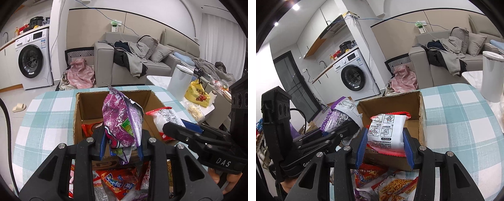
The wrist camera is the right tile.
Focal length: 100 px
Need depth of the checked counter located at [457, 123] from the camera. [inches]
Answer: ~8.0 inches
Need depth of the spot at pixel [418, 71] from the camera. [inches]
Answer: ~46.6 inches
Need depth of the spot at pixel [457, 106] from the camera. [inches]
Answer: ~9.6 inches
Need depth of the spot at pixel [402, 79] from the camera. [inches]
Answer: ~71.1 inches
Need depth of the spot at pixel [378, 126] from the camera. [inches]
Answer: ~4.5 inches
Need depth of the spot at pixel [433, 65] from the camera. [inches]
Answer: ~41.5 inches
